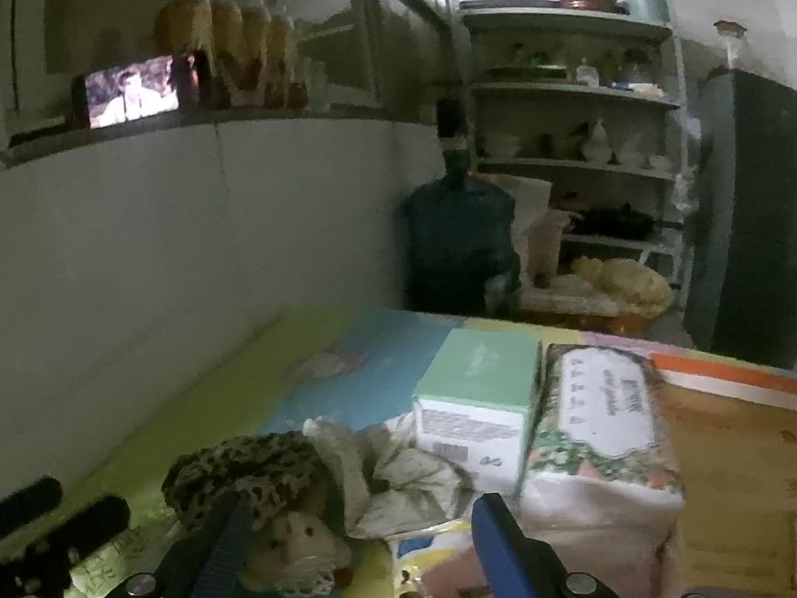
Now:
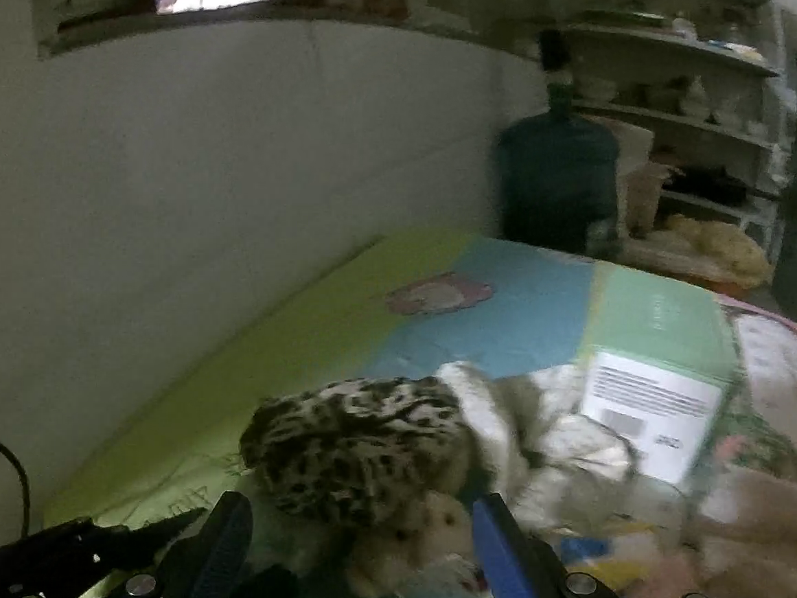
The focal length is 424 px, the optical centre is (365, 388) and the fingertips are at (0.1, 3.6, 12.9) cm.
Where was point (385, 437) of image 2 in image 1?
[262, 477]
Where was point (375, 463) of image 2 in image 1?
[249, 493]
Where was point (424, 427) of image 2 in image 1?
[288, 467]
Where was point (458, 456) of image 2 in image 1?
[318, 486]
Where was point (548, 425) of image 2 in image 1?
[391, 458]
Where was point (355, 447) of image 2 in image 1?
[235, 483]
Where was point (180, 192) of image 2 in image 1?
[107, 287]
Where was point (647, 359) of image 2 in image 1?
[456, 400]
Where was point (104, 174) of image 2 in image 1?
[47, 273]
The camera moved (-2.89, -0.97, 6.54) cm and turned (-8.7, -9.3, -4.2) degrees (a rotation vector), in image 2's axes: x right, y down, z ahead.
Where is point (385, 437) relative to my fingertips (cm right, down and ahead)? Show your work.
In image 1: (262, 477)
Lens distortion: too large to triangulate
Depth ~ 15.1 cm
Right of the camera = (x - centre x) * depth / focal length = (385 - 365) * 15.1 / 424 = 0.7 cm
Down from the camera = (y - centre y) * depth / focal length = (437 - 388) * 15.1 / 424 = 1.7 cm
From the fingertips = (right, down, depth) - fingertips = (0.7, 1.7, 15.1) - (0.1, 3.6, 12.9) = (0.6, -1.9, 2.2) cm
Between the fingers? no
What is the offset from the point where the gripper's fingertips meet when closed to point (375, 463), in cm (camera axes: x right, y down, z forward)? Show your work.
In image 1: (249, 493)
Lens distortion: too large to triangulate
Depth ~ 13.7 cm
Right of the camera = (x - centre x) * depth / focal length = (375 - 365) * 13.7 / 424 = 0.3 cm
Down from the camera = (y - centre y) * depth / focal length = (463 - 388) * 13.7 / 424 = 2.4 cm
From the fingertips = (right, down, depth) - fingertips = (0.3, 2.4, 13.7) - (0.1, 3.6, 12.9) = (0.2, -1.2, 0.8) cm
Between the fingers? maybe
